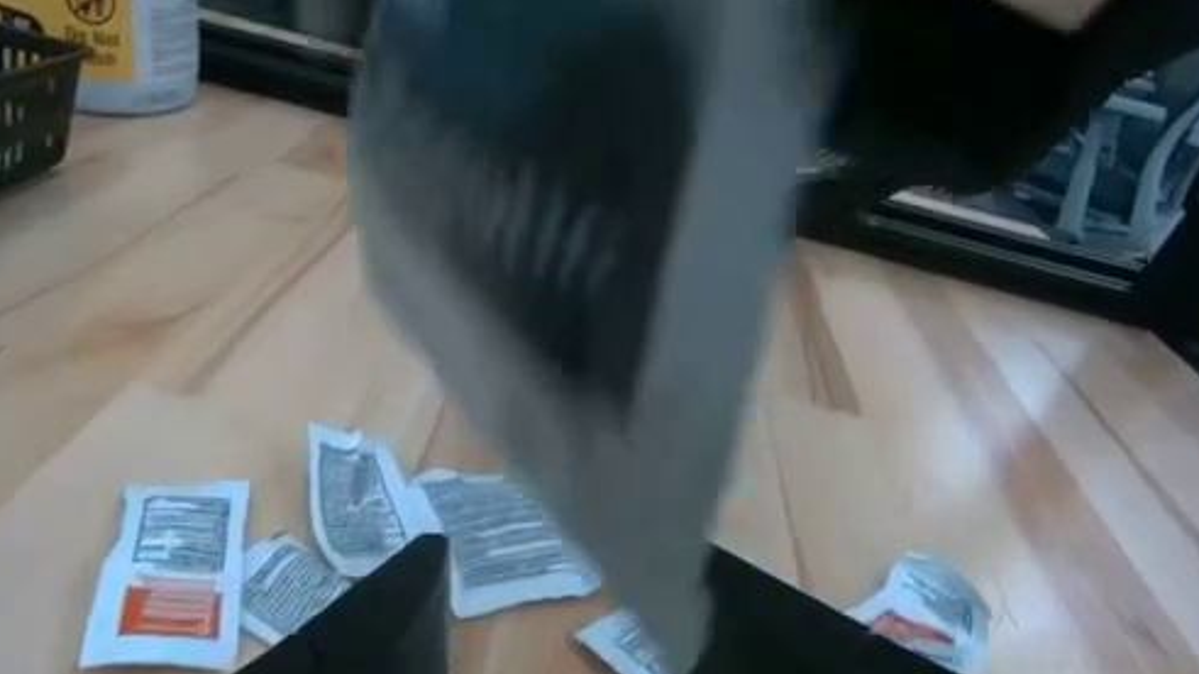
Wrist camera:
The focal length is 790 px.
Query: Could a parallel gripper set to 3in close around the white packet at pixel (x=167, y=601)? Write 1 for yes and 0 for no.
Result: 1
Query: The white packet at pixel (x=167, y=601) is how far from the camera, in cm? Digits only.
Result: 18.7
